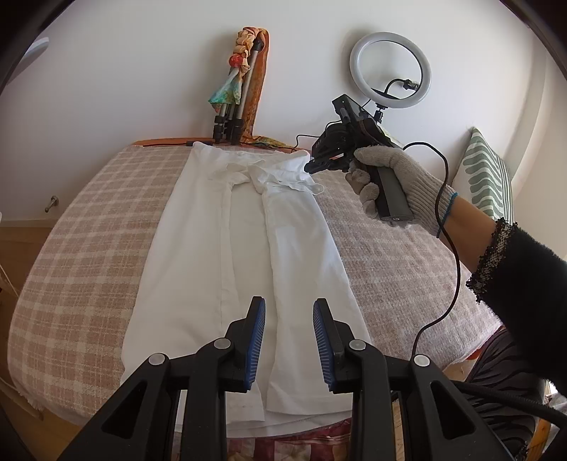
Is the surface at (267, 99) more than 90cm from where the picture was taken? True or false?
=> false
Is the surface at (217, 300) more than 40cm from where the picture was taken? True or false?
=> false
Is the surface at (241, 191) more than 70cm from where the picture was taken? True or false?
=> false
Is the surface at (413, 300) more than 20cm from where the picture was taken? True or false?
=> true
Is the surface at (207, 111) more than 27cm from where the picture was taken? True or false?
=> true
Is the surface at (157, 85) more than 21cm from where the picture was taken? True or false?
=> true
